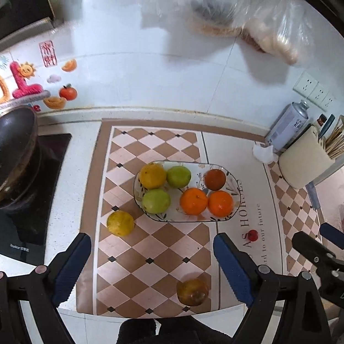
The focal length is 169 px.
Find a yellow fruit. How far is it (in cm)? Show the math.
Location: (120, 223)
Edges: (108, 216), (132, 230)
Span in pixels = sqrt((132 - 108)**2 + (230 - 216)**2) = 28 px
True span ~ 5.8 cm
Distance from the camera = focal length * true span / span in pixels = 169 * 5.8 / 28 = 35.0 cm
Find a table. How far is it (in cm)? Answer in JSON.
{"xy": [235, 143], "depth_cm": 52.3}
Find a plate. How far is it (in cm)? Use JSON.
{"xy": [228, 217], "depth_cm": 38.0}
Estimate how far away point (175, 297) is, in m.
0.318
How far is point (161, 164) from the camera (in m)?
0.433
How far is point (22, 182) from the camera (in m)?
0.324
